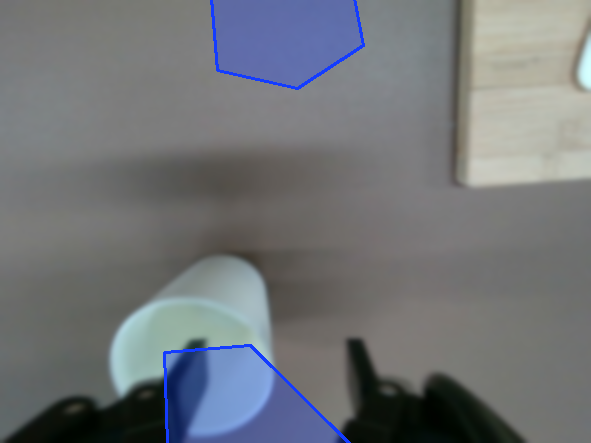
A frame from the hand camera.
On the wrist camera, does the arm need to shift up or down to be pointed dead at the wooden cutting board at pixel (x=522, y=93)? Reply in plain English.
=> Up from the camera's view.
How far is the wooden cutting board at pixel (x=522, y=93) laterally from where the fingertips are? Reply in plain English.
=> I'd say 13.7 centimeters right.
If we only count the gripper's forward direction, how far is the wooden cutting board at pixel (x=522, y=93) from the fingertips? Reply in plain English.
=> Roughly 4.8 centimeters.
